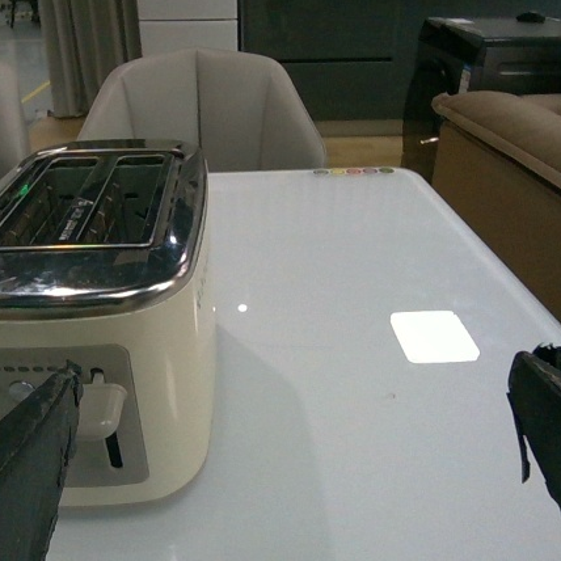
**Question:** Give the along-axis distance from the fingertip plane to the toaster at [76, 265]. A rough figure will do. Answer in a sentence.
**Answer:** Moving straight along its axis, the tool tip reaches the level of the toaster at [76, 265] after 15 centimetres.

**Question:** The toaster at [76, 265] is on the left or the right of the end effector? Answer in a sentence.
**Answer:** Relative to my fingers, the toaster at [76, 265] is on my left.

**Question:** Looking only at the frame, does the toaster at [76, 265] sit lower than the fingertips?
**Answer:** No.

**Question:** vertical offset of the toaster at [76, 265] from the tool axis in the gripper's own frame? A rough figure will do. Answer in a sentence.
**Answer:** In the end effector's frame, the vertical correction needed to align with the toaster at [76, 265] is 7 centimetres down.

